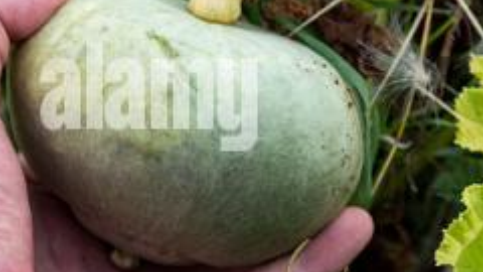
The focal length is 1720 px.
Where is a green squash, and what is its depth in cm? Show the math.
Pixel: (184, 146)
Endpoints: (11, 65), (353, 190)
Apparent size = sqrt((353 - 11)**2 + (190 - 65)**2) = 364 px
Actual size ~ 11.7 cm
Depth = focal length * actual size / apparent size = 1720 * 11.7 / 364 = 55.3 cm
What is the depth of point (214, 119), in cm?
54.2
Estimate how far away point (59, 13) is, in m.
0.575
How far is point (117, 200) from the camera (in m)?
0.553
